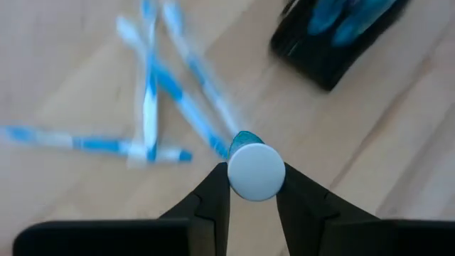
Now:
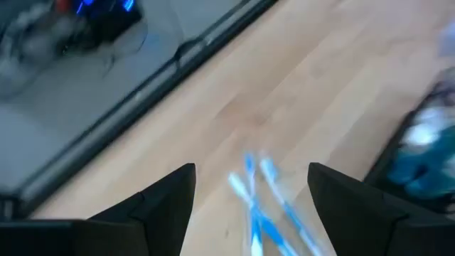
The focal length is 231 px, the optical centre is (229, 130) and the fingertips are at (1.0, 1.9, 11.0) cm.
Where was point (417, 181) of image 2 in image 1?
[344, 22]
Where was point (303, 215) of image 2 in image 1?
[211, 70]
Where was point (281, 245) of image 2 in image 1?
[180, 99]
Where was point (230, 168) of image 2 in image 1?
[122, 14]
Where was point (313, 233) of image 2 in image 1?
[219, 87]
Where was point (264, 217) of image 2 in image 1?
[162, 71]
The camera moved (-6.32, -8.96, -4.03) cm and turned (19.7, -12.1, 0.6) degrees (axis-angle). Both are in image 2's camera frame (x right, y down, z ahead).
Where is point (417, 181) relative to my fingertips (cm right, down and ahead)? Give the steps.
In image 1: (344, 22)
Lens distortion: small
With the camera's turn undone = (344, 22) rotated by (-19.7, 12.1, -0.6) degrees = (396, 99)
Parallax in y = 99 - 181 = -82 px
Pixels from centre = 99 - 130 = -31 px
Depth = (focal length × move down - pixels from centre × move ahead) / parallax = (231 × (-8.96) - (-31) × (-4.03)) / (-82) = (-2069.76 - 124.93) / (-82) = -2194.69 / (-82) = 26.8 cm
Right of the camera ≈ 22.2 cm
Down from the camera ≈ 6.1 cm
Offset = (right, down, depth) - fingertips = (22.2, 6.1, 26.8) - (1.0, 1.9, 11.0) = (21.2, 4.2, 15.8) cm
Would closing now pinch that exact spot? no
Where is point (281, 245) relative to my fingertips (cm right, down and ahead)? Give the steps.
In image 1: (180, 99)
Lens distortion: small
With the camera's turn undone = (180, 99) rotated by (-19.7, 12.1, -0.6) degrees = (230, 180)
Parallax in y = 180 - 245 = -65 px
Pixels from centre = 180 - 130 = 50 px
Depth = (focal length × move down - pixels from centre × move ahead) / parallax = (231 × (-8.96) - 50 × (-4.03)) / (-65) = (-2069.76 - (-201.5)) / (-65) = -1868.26 / (-65) = 28.7 cm
Right of the camera ≈ 6.5 cm
Down from the camera ≈ 14.4 cm
Offset = (right, down, depth) - fingertips = (6.5, 14.4, 28.7) - (1.0, 1.9, 11.0) = (5.5, 12.5, 17.7) cm
Would closing now pinch that exact spot? no
